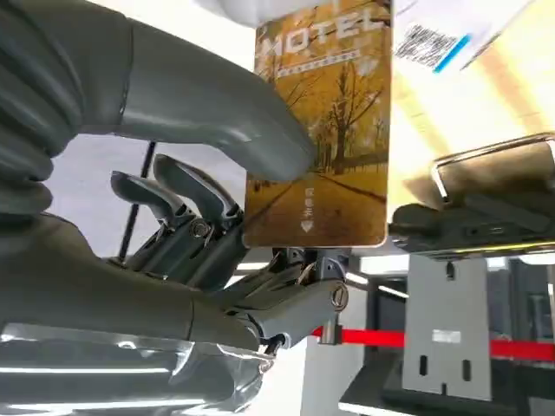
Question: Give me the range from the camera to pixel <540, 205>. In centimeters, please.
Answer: 24.2

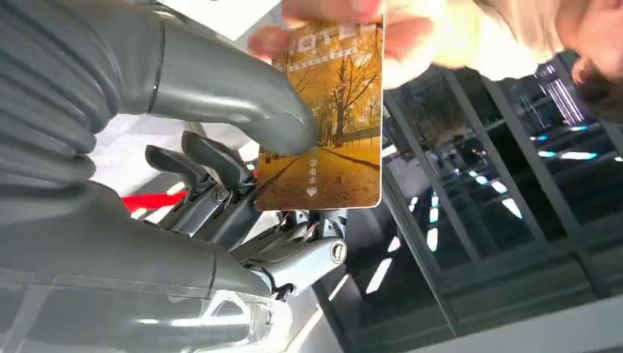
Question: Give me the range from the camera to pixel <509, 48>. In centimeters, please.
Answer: 63.8

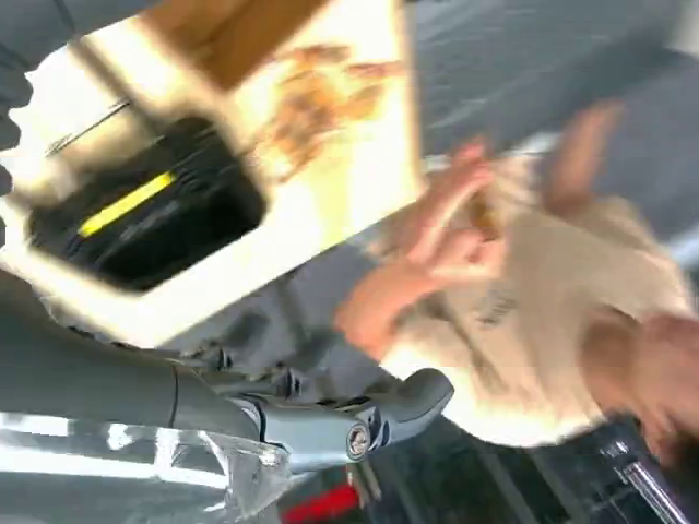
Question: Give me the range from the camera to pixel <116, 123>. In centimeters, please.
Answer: 37.0

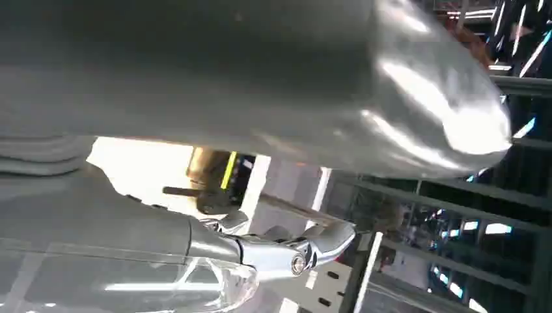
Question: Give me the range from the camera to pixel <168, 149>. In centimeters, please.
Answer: 46.1

